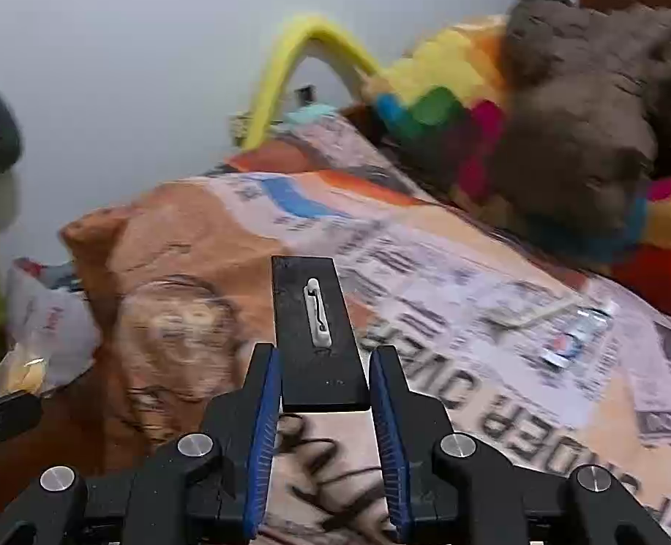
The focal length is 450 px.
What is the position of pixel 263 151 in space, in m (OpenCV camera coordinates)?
(-0.115, -0.196, 0.704)

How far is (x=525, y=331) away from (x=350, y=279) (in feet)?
0.624

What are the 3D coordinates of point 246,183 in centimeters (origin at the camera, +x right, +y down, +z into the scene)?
(-11.5, -11.5, 57.1)

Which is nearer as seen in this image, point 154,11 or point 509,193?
point 509,193

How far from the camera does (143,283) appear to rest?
0.431 metres

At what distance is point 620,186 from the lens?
406 millimetres

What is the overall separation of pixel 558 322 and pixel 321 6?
1.258 meters

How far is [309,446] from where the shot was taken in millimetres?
346

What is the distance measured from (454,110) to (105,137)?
88.4cm

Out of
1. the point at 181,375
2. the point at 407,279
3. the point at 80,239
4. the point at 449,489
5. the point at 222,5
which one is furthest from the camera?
the point at 222,5

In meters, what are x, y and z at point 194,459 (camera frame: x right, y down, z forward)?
(-0.025, 0.034, 0.074)

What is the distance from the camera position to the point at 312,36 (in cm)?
125.9

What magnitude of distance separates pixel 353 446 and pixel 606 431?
21.5cm

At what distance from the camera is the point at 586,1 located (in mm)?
2078

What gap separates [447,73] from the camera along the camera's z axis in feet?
2.417

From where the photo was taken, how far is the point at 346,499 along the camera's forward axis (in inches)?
12.45

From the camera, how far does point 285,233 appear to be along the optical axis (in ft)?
1.685

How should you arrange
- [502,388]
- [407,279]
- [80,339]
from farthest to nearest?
[80,339], [407,279], [502,388]

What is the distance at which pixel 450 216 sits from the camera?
548 mm

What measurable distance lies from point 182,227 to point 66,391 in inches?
28.10

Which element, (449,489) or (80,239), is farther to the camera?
(80,239)

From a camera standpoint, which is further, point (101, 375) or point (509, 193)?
point (101, 375)

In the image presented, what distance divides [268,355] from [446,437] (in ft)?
0.165
